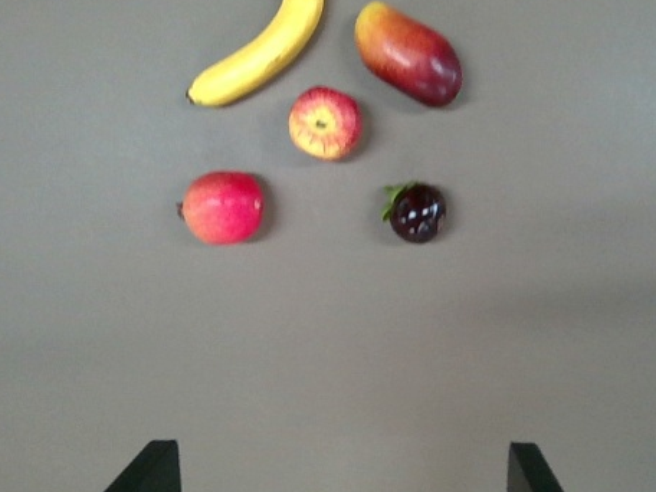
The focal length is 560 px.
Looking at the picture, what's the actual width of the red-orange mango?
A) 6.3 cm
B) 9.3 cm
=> A
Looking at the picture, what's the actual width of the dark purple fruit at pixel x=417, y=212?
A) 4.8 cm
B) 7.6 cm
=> A
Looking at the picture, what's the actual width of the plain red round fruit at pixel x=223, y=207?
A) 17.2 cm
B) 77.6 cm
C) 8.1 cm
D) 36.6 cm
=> C
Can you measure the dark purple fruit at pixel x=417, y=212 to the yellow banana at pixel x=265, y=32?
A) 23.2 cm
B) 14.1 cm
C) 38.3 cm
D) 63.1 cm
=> A
